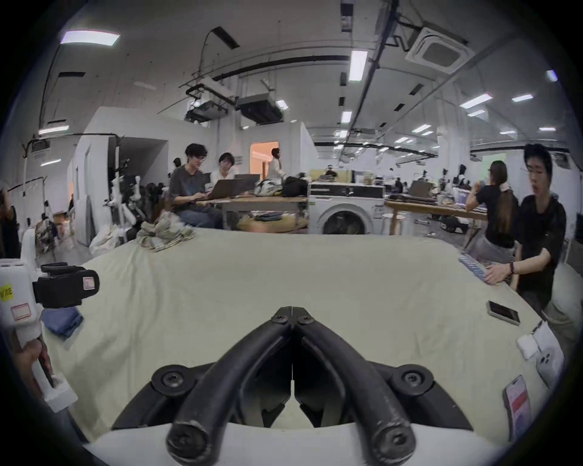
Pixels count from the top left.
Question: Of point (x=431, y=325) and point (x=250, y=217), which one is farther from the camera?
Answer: Point (x=250, y=217).

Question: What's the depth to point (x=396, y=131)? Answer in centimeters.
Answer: Approximately 614.0 centimeters.

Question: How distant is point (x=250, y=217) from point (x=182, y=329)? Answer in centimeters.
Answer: Approximately 188.9 centimeters.

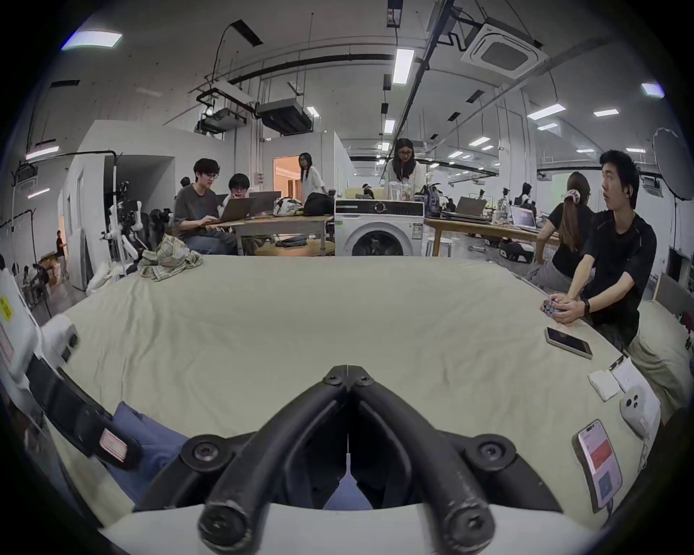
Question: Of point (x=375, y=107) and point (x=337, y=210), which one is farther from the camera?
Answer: Point (x=375, y=107).

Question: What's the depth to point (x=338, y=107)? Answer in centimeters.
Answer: Approximately 570.4 centimeters.

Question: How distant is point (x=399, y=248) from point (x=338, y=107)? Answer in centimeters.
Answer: Approximately 737.5 centimeters.

